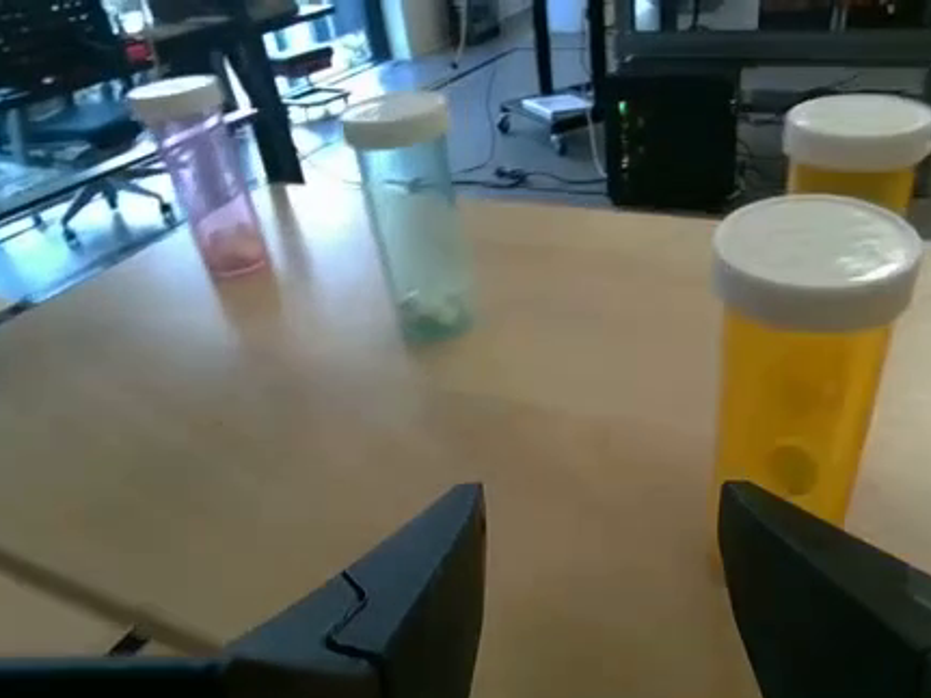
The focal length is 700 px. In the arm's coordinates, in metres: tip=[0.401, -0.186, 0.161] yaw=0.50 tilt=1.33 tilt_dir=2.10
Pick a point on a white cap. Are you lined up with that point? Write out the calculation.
White cap: at (819, 251)
Spot straight below the gripper: (625, 609)
Gap right in the picture: about 0.030 m
Gap up in the picture: about 0.005 m
Picture right, in the arm's axes = (cos(yaw), sin(yaw)) = (cos(0.50), sin(0.50)) = (0.878, 0.479)
Picture up, in the arm's axes = (-sin(yaw), cos(yaw)) = (-0.479, 0.878)
Move = gap right * picture right + gap up * picture up = 0.030 * (0.878, 0.479) + 0.005 * (-0.479, 0.878) = (0.024, 0.019) m
Goal = tip + move = (0.401, -0.186) + (0.024, 0.019) = (0.425, -0.167) m
Distance to move = sqrt(0.024^2 + 0.019^2) = 0.031 m
Lined up (within 0.02 m)? 0.031 >= 0.02, so no
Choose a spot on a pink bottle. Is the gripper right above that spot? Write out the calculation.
Pink bottle: at (176, 104)
Spot straight below the gripper: (625, 609)
Gap right in the picture: about -0.120 m
Gap up in the picture: about 0.144 m
Picture right, in the arm's axes = (cos(yaw), sin(yaw)) = (cos(0.50), sin(0.50)) = (0.878, 0.479)
Picture up, in the arm's axes = (-sin(yaw), cos(yaw)) = (-0.479, 0.878)
Move = gap right * picture right + gap up * picture up = -0.120 * (0.878, 0.479) + 0.144 * (-0.479, 0.878) = (-0.174, 0.069) m
Goal = tip + move = (0.401, -0.186) + (-0.174, 0.069) = (0.227, -0.117) m
Distance to move = sqrt((-0.174)^2 + 0.069^2) = 0.187 m
Lined up (within 0.02 m)? 0.187 >= 0.02, so no
